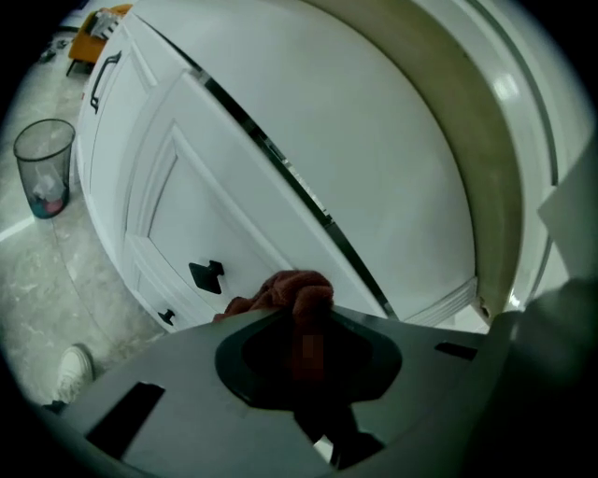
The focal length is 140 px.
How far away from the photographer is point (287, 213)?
0.276 feet

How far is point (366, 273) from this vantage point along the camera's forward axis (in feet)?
0.322

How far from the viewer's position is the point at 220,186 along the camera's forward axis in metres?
0.084

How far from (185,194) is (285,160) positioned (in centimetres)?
8.9

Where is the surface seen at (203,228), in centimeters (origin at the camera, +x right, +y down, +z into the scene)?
(-8.4, -0.9, 10.6)

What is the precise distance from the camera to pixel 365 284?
101mm

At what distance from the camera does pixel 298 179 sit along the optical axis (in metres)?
0.079

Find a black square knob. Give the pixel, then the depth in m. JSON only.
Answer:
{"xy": [207, 275], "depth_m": 0.107}

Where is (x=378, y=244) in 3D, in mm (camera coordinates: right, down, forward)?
(51, 4, 87)

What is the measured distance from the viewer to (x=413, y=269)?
89mm

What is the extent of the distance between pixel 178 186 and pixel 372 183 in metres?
0.144

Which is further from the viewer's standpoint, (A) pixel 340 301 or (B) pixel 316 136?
(A) pixel 340 301

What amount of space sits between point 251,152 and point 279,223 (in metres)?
0.046

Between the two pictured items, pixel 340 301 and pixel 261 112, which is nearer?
pixel 261 112

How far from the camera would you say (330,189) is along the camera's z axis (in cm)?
7.9

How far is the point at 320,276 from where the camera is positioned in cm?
9.6

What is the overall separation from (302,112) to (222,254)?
121mm
